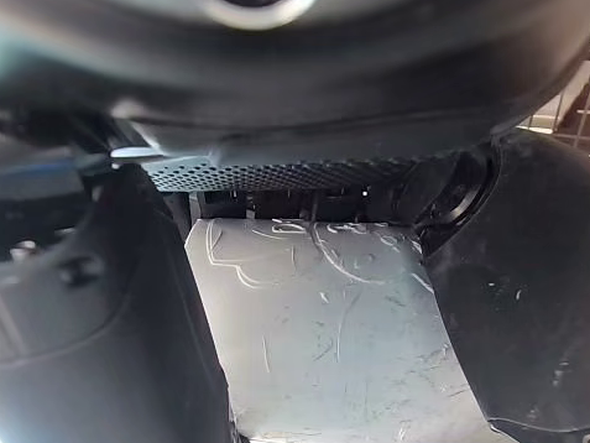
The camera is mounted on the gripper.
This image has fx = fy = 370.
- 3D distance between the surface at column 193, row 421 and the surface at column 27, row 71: 6.2 centimetres.
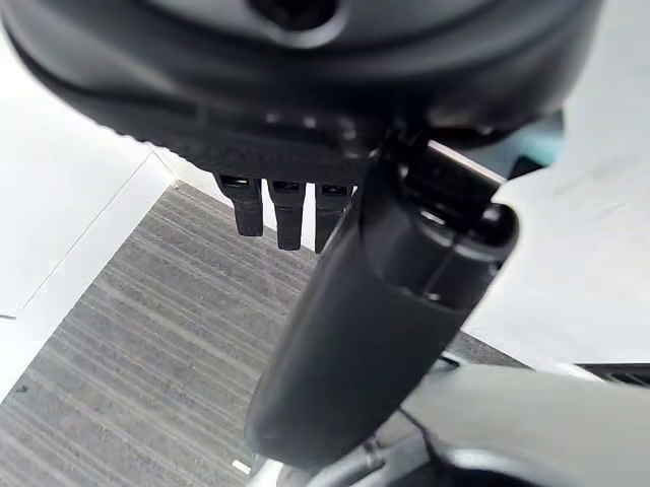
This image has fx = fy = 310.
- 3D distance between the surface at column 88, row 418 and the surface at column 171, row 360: 18.5 centimetres.
